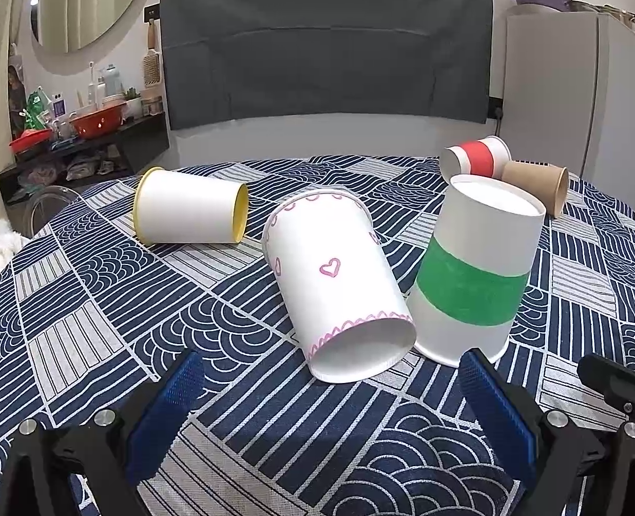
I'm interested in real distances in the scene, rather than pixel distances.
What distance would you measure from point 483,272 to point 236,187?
0.198m

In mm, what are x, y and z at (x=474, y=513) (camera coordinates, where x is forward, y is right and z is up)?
(88, 65, -108)

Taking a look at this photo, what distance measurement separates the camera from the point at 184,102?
91.7 centimetres

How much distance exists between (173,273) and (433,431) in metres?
0.217

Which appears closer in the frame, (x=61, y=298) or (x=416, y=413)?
(x=416, y=413)

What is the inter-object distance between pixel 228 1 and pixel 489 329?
112.4 centimetres

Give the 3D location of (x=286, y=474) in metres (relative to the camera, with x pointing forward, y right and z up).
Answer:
(0.113, -0.014, -0.093)

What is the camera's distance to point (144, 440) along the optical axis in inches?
2.50

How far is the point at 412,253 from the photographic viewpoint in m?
0.260

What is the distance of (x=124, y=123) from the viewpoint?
77.1 centimetres

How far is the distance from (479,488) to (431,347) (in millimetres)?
83

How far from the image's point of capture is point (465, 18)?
2.619 feet

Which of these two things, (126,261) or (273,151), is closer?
(126,261)

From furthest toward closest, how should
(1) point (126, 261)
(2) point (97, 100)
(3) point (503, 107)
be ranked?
1. (3) point (503, 107)
2. (2) point (97, 100)
3. (1) point (126, 261)

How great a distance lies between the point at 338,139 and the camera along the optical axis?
1.035m

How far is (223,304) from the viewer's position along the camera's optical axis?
0.210 metres

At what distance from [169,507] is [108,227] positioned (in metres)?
0.327

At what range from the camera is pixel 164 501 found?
0.314ft

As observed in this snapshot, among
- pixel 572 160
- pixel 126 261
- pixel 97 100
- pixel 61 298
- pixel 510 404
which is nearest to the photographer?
pixel 510 404

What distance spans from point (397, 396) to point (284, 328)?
0.080 meters

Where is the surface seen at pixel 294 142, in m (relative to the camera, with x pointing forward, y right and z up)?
(1.030, -0.080, 0.392)

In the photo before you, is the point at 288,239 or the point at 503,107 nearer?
the point at 288,239

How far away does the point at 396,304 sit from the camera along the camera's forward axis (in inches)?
5.27
